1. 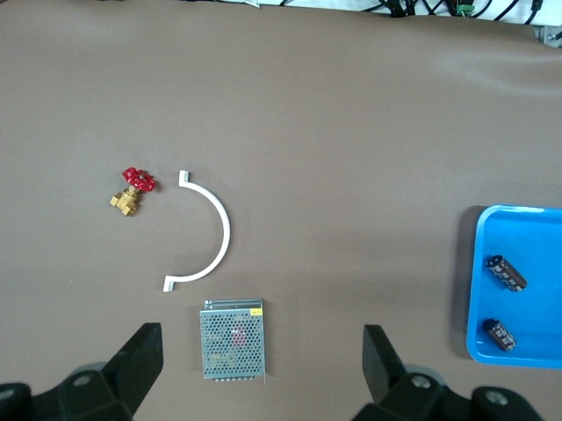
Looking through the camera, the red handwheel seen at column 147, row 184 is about 0.53 m away.
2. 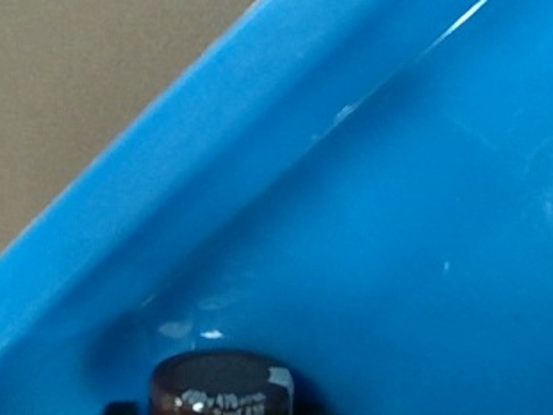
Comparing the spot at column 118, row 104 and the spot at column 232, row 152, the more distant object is the spot at column 118, row 104.
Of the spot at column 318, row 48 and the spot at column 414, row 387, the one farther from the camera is the spot at column 414, row 387.
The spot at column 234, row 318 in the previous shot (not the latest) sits 0.53 m from the camera.
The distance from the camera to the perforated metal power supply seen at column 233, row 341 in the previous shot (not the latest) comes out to 0.54 m.
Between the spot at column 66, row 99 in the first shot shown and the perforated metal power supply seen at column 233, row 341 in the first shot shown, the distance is 0.48 m.
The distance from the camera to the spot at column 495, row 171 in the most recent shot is 0.14 m.
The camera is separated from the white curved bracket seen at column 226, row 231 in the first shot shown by 0.55 m.
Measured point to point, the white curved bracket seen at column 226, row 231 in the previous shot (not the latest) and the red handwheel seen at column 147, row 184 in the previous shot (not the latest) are 0.14 m apart.
